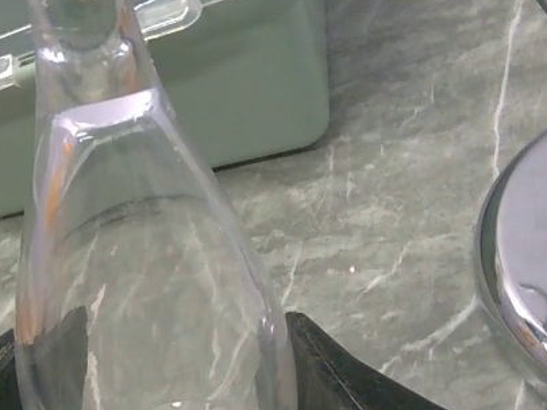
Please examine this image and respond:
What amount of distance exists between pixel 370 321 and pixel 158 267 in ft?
0.406

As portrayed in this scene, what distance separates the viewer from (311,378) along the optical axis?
10.6cm

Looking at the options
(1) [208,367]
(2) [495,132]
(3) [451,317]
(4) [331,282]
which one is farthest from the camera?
(2) [495,132]

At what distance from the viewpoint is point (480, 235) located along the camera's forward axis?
0.238 meters

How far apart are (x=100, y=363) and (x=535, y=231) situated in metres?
0.166

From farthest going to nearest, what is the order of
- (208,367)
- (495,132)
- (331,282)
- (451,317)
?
(495,132), (331,282), (451,317), (208,367)

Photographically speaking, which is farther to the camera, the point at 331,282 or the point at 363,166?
the point at 363,166

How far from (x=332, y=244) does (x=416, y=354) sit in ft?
0.211

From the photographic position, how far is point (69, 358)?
132 millimetres

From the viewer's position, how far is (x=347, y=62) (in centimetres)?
34.5

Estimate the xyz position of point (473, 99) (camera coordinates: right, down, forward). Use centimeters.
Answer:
(9.4, -5.0, 29.9)

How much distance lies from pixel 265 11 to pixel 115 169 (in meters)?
0.111

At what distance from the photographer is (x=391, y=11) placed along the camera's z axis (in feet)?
1.179

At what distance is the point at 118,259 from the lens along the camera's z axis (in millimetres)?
143

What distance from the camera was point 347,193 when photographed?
28.8 centimetres

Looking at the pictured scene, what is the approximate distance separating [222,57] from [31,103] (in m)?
0.089

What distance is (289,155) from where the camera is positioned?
314 mm

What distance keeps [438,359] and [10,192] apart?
247 mm

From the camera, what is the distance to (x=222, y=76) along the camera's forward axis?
25.5 cm

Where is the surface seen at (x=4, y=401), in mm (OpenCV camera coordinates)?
(-45, 33, 92)

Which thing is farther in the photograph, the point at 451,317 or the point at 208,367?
the point at 451,317

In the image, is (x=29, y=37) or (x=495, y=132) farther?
(x=495, y=132)

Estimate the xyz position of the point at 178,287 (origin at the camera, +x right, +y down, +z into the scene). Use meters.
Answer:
(-0.024, 0.021, 0.146)
